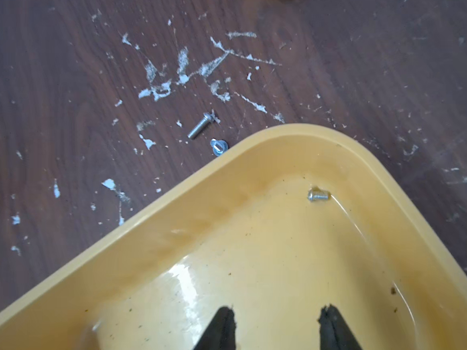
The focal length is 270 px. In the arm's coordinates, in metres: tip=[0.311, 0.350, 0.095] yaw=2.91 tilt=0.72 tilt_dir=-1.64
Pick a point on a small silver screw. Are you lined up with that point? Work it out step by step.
Small silver screw: pixel (210, 118)
Where the gripper would land if it went straight down: (292, 289)
Offset right in the picture ≈ -0.062 m
Offset up in the picture ≈ 0.113 m
Picture right, in the arm's axes = (cos(yaw), sin(yaw)) = (cos(2.91), sin(2.91)) = (-0.973, 0.230)
Picture up, in the arm's axes = (-sin(yaw), cos(yaw)) = (-0.230, -0.973)
Move = offset right × picture right + offset up × picture up = -0.062 × (-0.973, 0.230) + 0.113 × (-0.230, -0.973) = (0.034, -0.124) m
Target = tip + move = (0.311, 0.350) + (0.034, -0.124) = (0.345, 0.226) m
Distance to move = √(0.034² + (-0.124)²) = 0.129 m
Lined up (within 0.02 m)? 0.129 ≥ 0.02, so no
